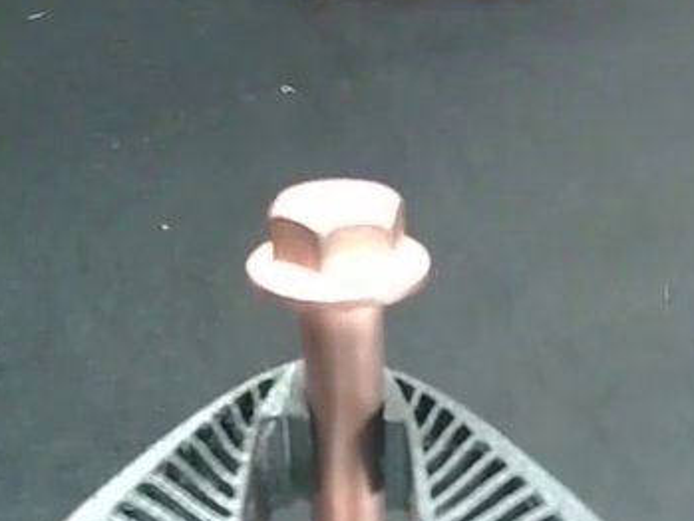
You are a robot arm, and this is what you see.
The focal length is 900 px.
quick q: the spot at pixel <599, 303> farther from cam than the spot at pixel <333, 271>? Write 1 for yes and 0 for no.
1

What's the depth to the spot at pixel <28, 275>?
0.284 m

What's the range from the camera to the spot at pixel <225, 213>?
0.317 m

